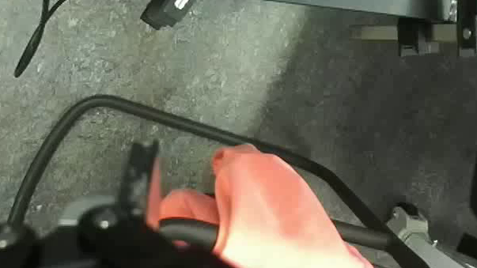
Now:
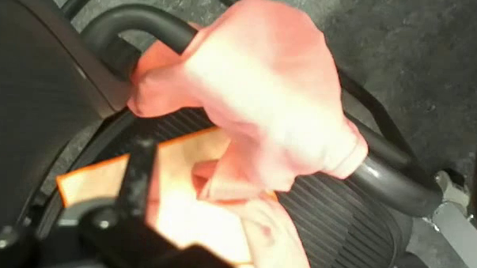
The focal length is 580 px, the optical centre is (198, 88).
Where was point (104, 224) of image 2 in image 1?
on the gripper
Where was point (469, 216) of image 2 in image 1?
[434, 241]
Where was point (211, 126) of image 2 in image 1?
hidden
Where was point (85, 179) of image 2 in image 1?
out of view
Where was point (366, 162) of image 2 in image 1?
out of view
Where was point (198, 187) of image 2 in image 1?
out of view
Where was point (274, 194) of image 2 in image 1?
out of view
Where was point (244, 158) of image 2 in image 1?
out of view
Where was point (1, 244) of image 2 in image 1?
on the gripper
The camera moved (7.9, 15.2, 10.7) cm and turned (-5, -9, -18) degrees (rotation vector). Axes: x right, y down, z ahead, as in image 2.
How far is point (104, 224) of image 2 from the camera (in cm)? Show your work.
Match in image 1: it moves with the camera, so can't triangulate
Estimated depth ≈ 11.3 cm
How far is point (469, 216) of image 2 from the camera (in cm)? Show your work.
Match in image 1: (434, 241)
Lens distortion: small
With the camera's turn undone = (434, 241) rotated by (5, 9, 18) degrees = (483, 280)
Disparity in y = 280 − 216 = 64 px
Pixels from centre = 280 − 88 = 192 px
Depth = (focal length × move down − pixels from centre × move ahead) ÷ disparity = (580 × 15.2 − 192 × 10.7) ÷ 64 = (8816 − 2054.4) ÷ 64 = 6761.6 ÷ 64 = 105.7 cm
